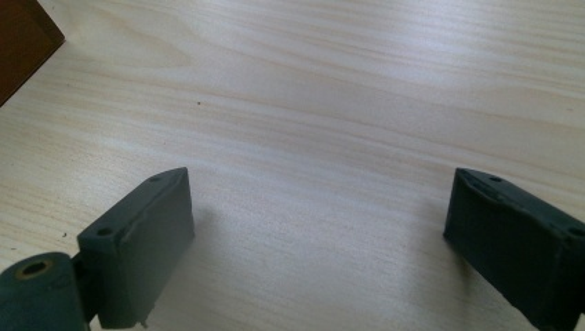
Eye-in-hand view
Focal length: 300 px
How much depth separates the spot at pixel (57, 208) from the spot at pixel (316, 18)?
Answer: From the viewpoint, the spot at pixel (316, 18) is farther than the spot at pixel (57, 208) by approximately 48 millimetres.
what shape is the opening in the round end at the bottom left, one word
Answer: Round
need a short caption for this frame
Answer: Open gripper over a bare wooden surface
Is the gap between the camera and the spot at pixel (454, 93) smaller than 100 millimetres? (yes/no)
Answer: no
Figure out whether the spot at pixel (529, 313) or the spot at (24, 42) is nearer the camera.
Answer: For the spot at (24, 42) versus the spot at pixel (529, 313), closer to the camera is the spot at pixel (529, 313).
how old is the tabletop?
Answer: Can't tell its age from a photo.
